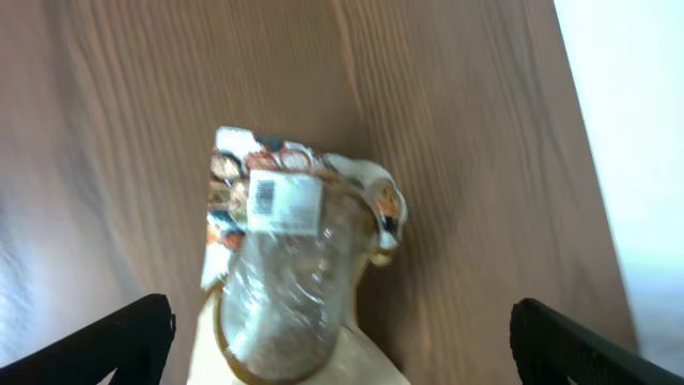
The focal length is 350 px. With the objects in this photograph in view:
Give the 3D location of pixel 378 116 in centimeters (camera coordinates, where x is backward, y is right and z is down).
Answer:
(-31.0, 3.1, -6.8)

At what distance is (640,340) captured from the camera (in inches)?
18.77

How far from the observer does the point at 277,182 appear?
236 millimetres

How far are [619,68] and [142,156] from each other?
0.526 meters

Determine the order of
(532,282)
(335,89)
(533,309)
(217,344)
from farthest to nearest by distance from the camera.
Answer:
(532,282)
(335,89)
(217,344)
(533,309)

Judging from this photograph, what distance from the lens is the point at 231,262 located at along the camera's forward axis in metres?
0.232

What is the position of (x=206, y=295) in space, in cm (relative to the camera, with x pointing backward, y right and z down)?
(-22.5, -8.9, 6.7)

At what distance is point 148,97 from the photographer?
0.222 meters

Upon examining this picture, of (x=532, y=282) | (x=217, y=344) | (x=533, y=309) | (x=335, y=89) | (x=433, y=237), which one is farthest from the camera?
(x=532, y=282)

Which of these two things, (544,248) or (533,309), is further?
(544,248)

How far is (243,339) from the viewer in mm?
222

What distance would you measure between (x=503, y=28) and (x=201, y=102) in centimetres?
36.5

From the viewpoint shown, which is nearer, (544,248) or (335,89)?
(335,89)

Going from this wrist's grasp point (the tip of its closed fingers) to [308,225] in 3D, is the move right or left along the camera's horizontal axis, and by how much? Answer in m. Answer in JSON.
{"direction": "left", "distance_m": 0.023}

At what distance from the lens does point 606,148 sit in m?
0.456

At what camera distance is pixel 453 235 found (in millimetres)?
339

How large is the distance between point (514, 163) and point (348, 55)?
0.230m

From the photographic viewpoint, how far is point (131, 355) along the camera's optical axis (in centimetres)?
8.0

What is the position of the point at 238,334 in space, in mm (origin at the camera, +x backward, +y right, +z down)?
(-222, -68, 91)

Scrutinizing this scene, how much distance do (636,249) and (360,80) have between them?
43.7cm

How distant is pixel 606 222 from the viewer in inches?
18.82

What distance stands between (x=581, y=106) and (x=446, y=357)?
385mm

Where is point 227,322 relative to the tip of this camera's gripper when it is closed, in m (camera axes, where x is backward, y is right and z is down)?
(-0.128, -0.075, 0.050)

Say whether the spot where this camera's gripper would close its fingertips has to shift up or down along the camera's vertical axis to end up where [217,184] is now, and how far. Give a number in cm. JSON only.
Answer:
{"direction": "up", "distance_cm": 3.9}

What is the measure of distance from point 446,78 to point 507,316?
25.6 cm

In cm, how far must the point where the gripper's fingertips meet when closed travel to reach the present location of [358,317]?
19.5

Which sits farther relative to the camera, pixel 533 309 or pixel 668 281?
pixel 668 281
